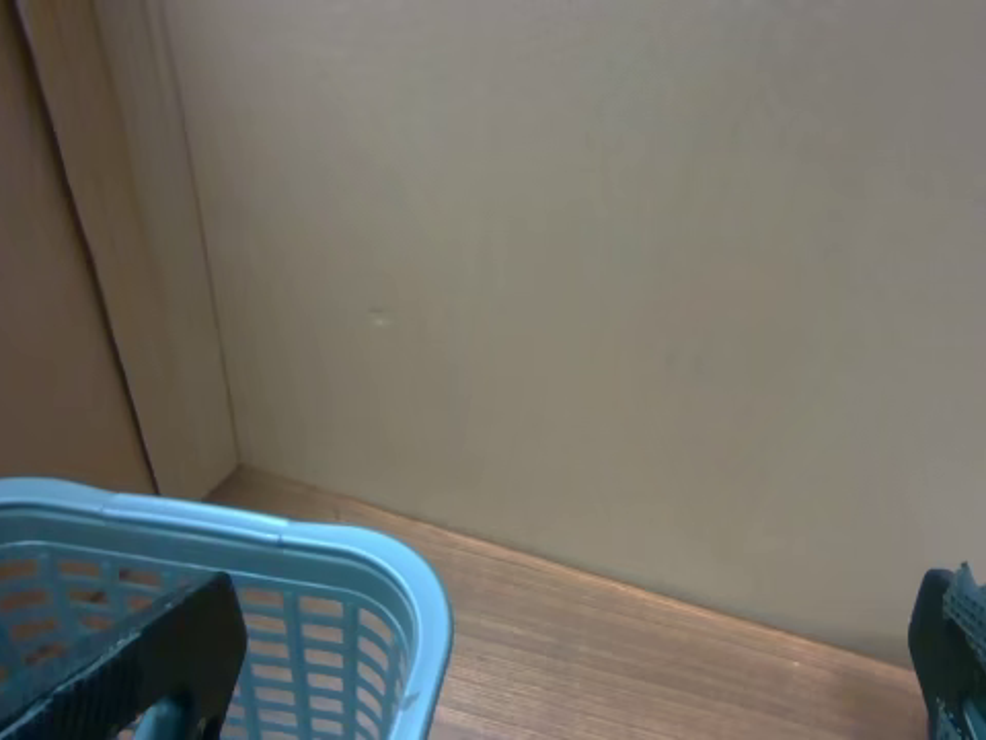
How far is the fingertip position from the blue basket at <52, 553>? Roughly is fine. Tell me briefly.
I'd put it at 419 millimetres.
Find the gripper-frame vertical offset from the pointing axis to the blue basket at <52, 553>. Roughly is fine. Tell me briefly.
Move the gripper 187 millimetres down.
